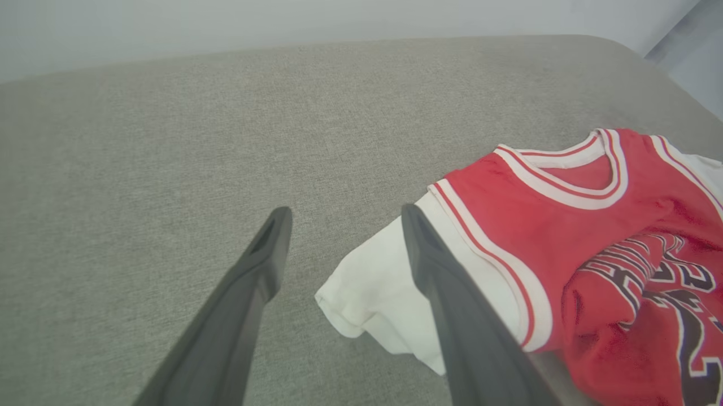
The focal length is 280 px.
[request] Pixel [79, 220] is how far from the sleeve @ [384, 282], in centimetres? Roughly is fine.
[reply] about 22 cm
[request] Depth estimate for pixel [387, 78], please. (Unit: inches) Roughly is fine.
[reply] about 13 in
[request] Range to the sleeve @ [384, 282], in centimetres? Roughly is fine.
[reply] about 19 cm
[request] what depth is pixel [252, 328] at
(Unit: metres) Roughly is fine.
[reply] about 0.07 m
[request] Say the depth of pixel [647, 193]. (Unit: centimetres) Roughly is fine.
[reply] about 24 cm
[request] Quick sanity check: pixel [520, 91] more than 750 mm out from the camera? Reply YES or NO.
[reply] NO
